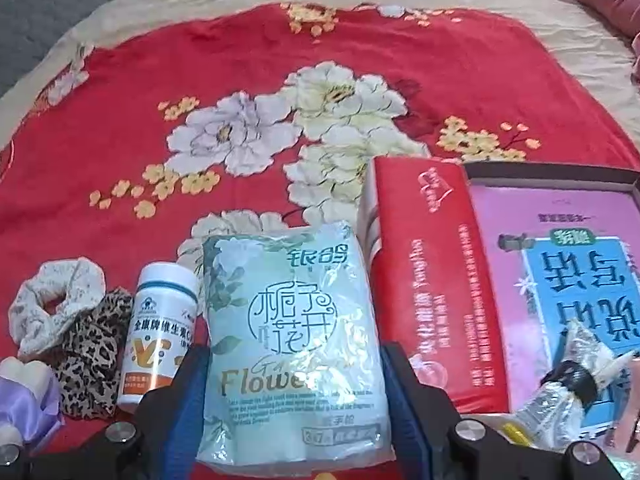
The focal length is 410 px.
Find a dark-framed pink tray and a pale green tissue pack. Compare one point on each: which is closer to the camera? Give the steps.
Dark-framed pink tray: at (578, 268), depth ≈ 28.6 cm
Pale green tissue pack: at (295, 341), depth ≈ 10.7 cm
Depths: 10.7 < 28.6
Closer: pale green tissue pack
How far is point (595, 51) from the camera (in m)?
0.544
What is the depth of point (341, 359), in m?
0.105
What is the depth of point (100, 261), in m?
0.348
